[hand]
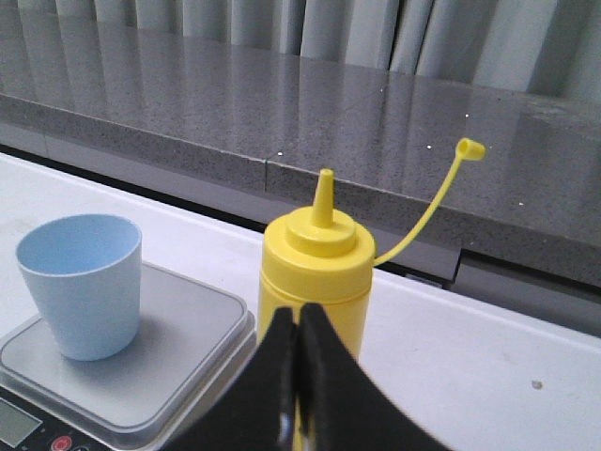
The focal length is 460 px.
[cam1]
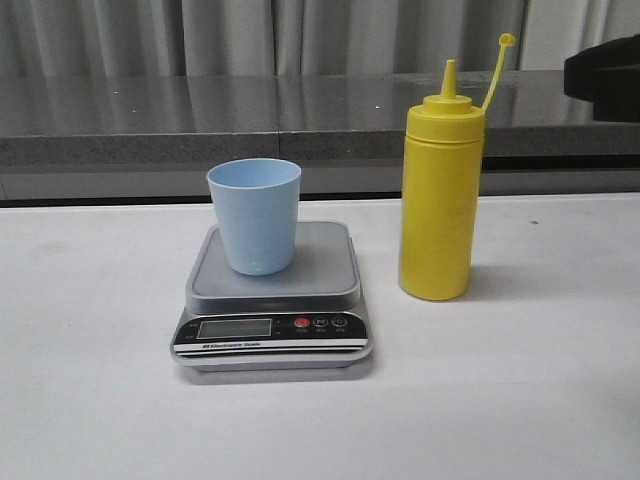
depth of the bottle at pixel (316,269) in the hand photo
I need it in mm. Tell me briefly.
Estimated at 226 mm.

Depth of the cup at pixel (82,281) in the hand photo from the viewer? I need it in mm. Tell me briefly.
Maybe 279 mm.

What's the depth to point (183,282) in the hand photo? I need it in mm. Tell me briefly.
I'd say 412 mm.

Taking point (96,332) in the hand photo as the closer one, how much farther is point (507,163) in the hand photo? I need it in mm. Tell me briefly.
The gap is 266 mm.

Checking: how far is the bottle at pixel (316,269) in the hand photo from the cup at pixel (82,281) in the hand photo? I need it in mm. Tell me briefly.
Somewhere around 149 mm.

